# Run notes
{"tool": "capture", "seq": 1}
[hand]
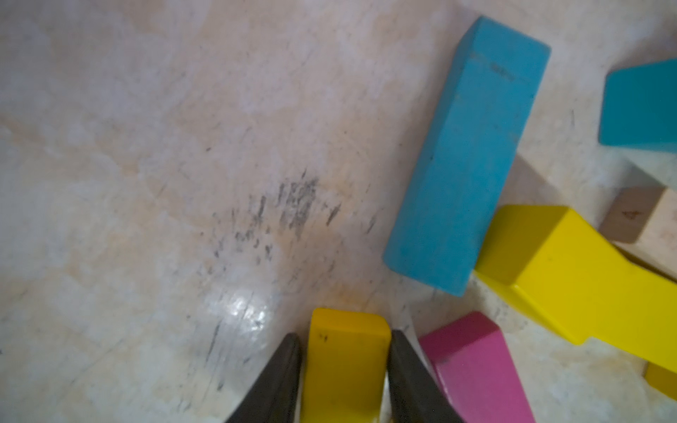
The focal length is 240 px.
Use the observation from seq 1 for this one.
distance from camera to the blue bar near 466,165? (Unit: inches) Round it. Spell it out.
three inches
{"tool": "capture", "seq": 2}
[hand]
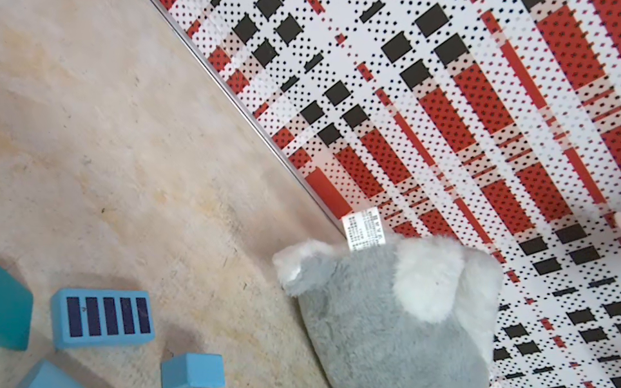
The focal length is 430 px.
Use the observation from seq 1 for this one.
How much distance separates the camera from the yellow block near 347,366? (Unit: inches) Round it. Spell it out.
three inches
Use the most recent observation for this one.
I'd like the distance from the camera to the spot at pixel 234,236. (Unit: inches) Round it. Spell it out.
fourteen inches
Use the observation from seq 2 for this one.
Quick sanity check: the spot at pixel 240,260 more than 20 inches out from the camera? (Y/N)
N
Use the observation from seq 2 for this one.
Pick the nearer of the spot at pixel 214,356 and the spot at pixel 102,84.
the spot at pixel 214,356
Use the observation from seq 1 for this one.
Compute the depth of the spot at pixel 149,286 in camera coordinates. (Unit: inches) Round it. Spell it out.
four inches
